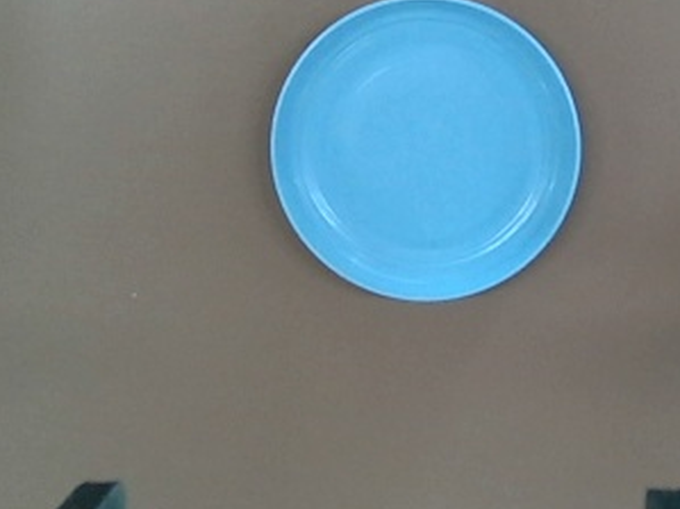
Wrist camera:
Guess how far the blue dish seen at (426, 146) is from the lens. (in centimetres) That's 57.9 centimetres.
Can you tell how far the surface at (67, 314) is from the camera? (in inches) 25.3 inches or so.
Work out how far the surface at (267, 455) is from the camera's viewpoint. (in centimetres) It's 65.3 centimetres away.
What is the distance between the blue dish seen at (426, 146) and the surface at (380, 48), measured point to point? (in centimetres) Best guess: 7.0 centimetres.
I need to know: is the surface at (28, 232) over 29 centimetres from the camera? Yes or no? yes
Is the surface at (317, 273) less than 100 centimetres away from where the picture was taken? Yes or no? yes
